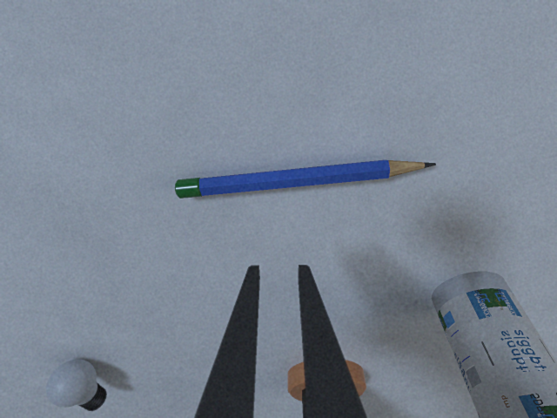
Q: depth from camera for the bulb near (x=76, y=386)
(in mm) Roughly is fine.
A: 316
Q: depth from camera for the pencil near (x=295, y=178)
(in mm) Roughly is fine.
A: 165
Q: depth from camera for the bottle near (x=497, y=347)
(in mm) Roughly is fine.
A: 197
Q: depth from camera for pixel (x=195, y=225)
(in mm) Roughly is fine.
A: 203
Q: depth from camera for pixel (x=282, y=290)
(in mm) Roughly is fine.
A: 253
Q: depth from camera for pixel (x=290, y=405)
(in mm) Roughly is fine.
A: 453
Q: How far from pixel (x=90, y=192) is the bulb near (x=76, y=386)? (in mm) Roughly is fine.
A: 249
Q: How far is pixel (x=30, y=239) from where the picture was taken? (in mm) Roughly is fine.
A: 212
